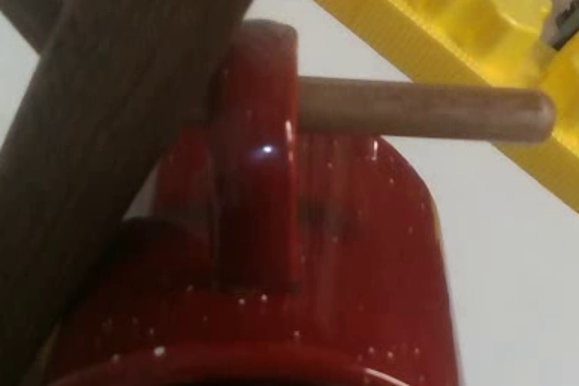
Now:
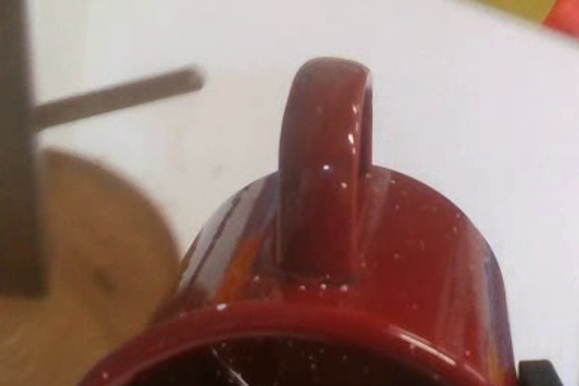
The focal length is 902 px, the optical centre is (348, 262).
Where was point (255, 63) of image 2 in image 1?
hidden
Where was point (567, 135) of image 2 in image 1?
out of view
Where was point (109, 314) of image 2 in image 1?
out of view
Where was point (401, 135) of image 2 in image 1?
[511, 363]
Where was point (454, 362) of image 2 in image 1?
moved
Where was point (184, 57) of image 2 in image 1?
hidden
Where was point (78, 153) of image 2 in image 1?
hidden
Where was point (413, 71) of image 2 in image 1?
[525, 285]
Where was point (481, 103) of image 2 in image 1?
out of view
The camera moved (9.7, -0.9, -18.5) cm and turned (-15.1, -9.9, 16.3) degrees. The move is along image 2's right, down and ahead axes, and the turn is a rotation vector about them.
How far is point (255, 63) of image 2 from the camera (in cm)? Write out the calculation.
In image 1: hidden, so can't triangulate
Estimated depth ~ 54.7 cm
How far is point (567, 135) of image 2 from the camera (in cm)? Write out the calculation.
In image 1: out of view, so can't triangulate
Estimated depth ~ 58.6 cm
